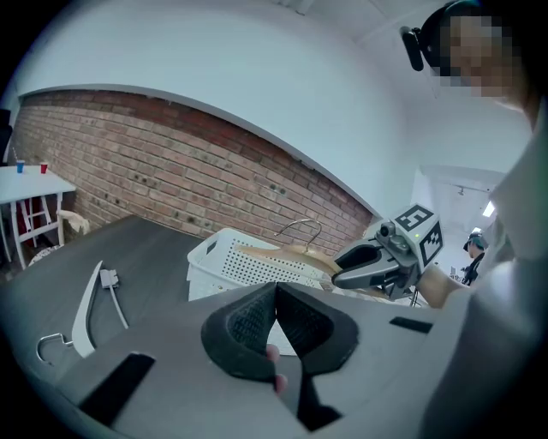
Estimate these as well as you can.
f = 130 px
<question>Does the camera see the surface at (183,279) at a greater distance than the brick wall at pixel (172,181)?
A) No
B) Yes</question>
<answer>A) No</answer>
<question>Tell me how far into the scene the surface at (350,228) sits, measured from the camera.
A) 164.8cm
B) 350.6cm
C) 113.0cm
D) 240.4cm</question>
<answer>C) 113.0cm</answer>
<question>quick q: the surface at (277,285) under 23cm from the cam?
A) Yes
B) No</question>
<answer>A) Yes</answer>
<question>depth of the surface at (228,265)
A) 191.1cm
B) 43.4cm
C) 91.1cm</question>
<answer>B) 43.4cm</answer>
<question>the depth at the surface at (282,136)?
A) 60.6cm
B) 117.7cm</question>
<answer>A) 60.6cm</answer>
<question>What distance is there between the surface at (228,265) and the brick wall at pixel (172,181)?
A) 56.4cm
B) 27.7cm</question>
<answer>A) 56.4cm</answer>
